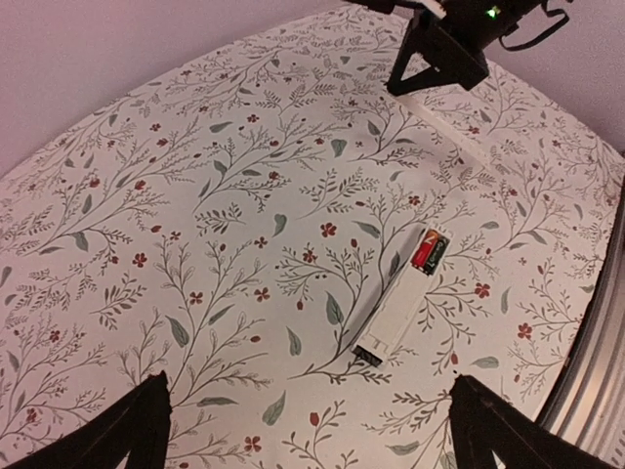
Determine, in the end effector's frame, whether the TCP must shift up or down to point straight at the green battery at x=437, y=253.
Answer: down
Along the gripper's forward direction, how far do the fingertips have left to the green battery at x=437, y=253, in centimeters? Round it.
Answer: 20
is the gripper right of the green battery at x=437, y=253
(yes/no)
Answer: No.
